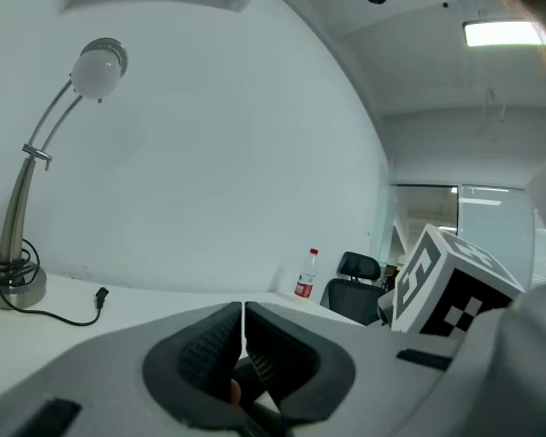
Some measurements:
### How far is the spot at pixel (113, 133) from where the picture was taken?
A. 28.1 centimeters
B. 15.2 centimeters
A. 28.1 centimeters

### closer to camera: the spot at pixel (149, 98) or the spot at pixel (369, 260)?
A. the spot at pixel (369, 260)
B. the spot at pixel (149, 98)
B. the spot at pixel (149, 98)

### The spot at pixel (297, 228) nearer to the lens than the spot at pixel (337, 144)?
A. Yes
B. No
A. Yes

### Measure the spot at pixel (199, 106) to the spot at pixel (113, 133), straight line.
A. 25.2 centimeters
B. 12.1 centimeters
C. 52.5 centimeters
A. 25.2 centimeters

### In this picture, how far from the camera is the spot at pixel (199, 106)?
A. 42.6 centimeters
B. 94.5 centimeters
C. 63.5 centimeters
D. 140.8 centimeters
A. 42.6 centimeters

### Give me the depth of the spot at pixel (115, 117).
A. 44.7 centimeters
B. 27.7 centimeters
B. 27.7 centimeters

